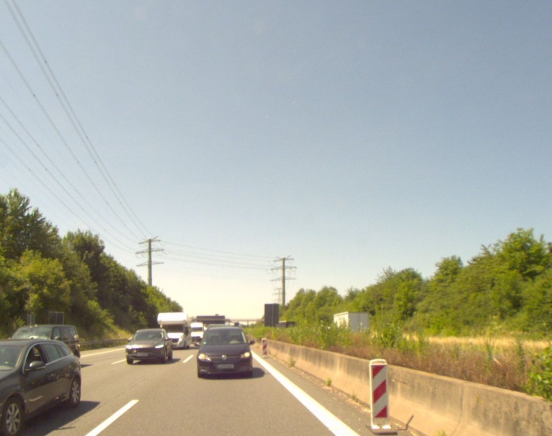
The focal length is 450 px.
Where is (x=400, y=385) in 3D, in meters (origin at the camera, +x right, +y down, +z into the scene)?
(1.84, 2.49, 6.65)

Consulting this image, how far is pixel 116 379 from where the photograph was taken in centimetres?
1405

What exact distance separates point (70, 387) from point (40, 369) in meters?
1.05

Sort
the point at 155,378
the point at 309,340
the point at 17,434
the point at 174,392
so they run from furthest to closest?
the point at 309,340 → the point at 155,378 → the point at 174,392 → the point at 17,434

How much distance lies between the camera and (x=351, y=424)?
697 cm

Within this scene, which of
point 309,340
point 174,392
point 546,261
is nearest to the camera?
point 174,392

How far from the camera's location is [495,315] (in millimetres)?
46565

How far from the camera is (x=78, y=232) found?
7601 cm

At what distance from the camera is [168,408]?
28.6 ft

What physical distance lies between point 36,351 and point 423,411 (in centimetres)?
639

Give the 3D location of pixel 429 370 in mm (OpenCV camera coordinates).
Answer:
(2461, 2452, 7308)

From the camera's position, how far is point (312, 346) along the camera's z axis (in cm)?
1467

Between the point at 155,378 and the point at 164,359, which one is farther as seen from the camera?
the point at 164,359

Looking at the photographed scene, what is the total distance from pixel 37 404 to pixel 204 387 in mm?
6081

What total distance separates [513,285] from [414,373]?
41851 mm

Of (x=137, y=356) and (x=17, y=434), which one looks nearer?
(x=17, y=434)

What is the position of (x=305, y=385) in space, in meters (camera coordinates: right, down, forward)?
(0.80, 4.57, 11.98)

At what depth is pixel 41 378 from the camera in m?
6.43

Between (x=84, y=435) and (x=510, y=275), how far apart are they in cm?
4507

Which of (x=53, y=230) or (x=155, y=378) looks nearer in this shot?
(x=155, y=378)

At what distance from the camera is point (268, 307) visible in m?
38.6

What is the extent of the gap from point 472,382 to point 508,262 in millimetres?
51483

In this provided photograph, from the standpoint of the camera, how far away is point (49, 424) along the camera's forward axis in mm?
7193
